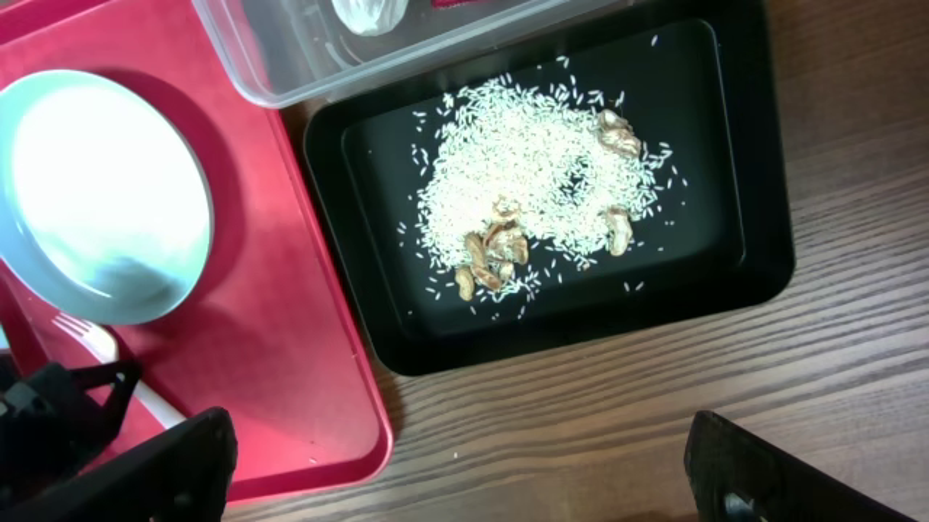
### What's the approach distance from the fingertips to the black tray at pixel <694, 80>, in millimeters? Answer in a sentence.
Counting only the direction the gripper points, the black tray at pixel <694, 80> is ahead of the jaw tips by 240 millimeters.

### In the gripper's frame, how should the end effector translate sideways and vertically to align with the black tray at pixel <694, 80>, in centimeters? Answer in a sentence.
The sideways and vertical offset from the gripper's axis to the black tray at pixel <694, 80> is 14.4 centimeters to the right and 5.2 centimeters up.

